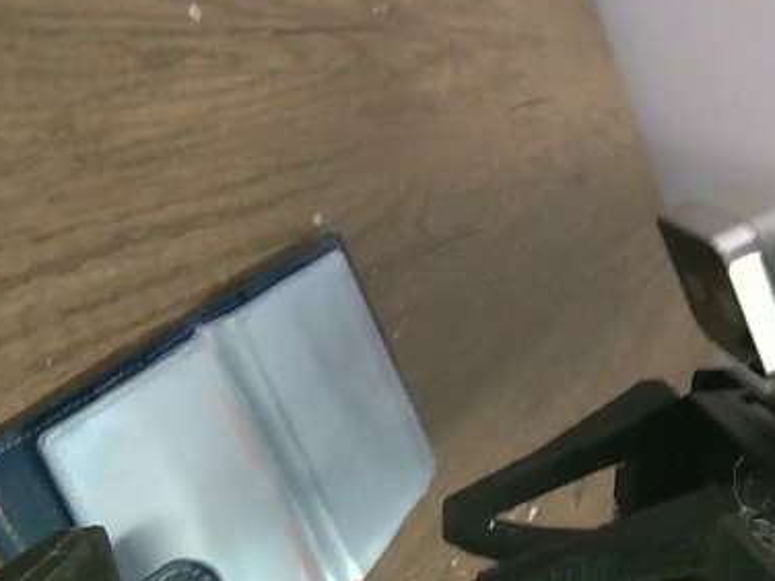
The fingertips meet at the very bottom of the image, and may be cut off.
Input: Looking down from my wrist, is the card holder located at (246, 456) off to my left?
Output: Yes.
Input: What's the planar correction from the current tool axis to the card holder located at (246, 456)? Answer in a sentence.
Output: Go 4.8 cm to the left and 7.5 cm down.
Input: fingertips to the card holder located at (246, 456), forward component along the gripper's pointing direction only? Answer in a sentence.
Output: It's 12.0 cm.
